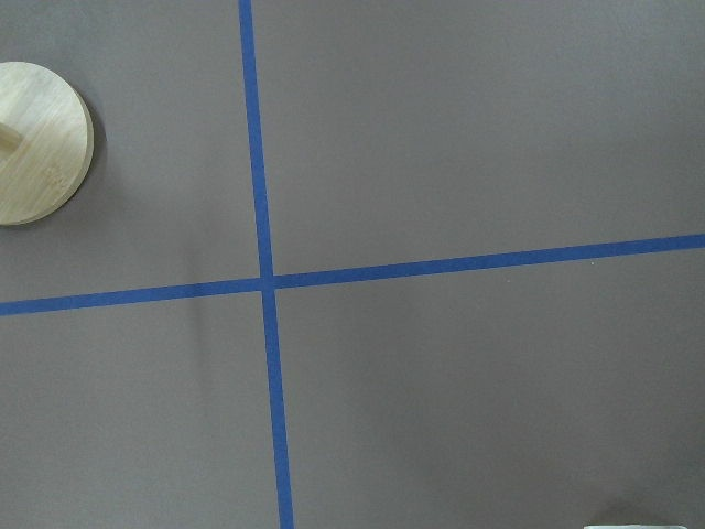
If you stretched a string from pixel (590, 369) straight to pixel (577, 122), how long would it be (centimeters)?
18.3
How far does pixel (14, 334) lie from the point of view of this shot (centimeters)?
39.0
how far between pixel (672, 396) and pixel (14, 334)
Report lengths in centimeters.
49.0
